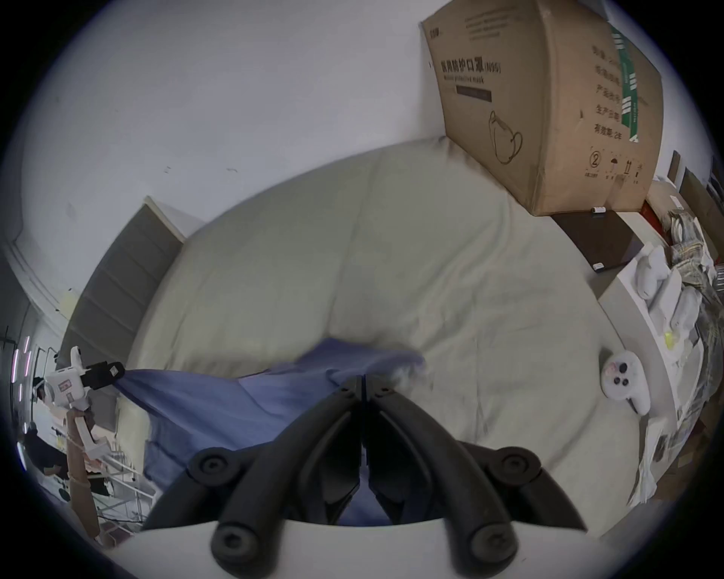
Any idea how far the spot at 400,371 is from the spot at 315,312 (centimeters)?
17.1 centimetres
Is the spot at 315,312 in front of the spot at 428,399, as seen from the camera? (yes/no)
no
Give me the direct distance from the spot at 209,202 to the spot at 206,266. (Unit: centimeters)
52.1 centimetres
